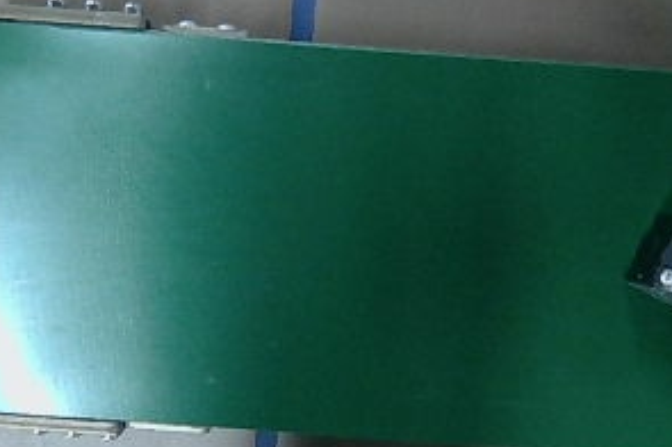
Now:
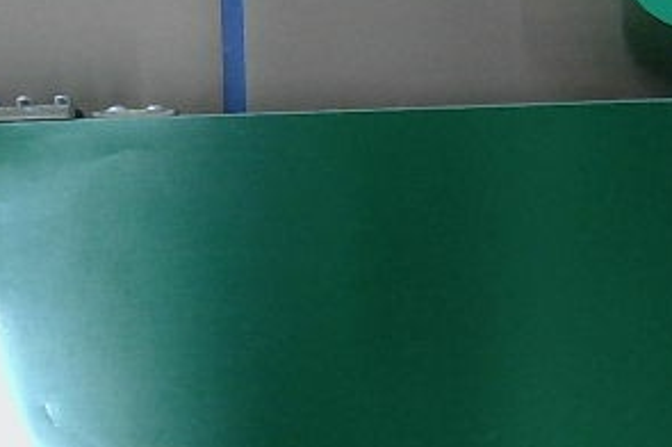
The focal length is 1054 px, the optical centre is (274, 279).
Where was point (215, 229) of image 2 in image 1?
[274, 159]
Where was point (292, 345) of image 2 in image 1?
[339, 286]
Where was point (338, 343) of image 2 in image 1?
[385, 289]
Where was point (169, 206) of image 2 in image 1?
[230, 131]
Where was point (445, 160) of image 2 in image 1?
[517, 115]
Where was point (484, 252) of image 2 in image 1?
[544, 212]
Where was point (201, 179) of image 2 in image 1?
[265, 106]
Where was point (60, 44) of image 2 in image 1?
out of view
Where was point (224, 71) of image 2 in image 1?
out of view
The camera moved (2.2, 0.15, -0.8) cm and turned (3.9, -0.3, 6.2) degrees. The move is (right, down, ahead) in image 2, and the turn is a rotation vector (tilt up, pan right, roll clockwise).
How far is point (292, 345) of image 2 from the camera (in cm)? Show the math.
Same point in image 1: (339, 286)
Lens distortion: small
Corrected for the turn = (339, 286) rotated by (-3.9, 0.3, -6.2) degrees = (349, 350)
Parallax in x = 349 - 292 = 57 px
Pixels from centre = 349 - 274 = 75 px
Depth = (focal length · move right - pixels from centre · move ahead) / parallax = (1054 · 2.2 - 75 · (-0.8)) / 57 = (2318.8 - (-60)) / 57 = 2378.8 / 57 = 41.7 cm
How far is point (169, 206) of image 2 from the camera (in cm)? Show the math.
Same point in image 1: (230, 131)
Lens distortion: small
Corrected for the turn = (230, 131) rotated by (-3.9, 0.3, -6.2) degrees = (224, 209)
Parallax in x = 224 - 169 = 55 px
Pixels from centre = 224 - 274 = -50 px
Depth = (focal length · move right - pixels from centre · move ahead) / parallax = (1054 · 2.2 - (-50) · (-0.8)) / 55 = (2318.8 - 40) / 55 = 2278.8 / 55 = 41.4 cm
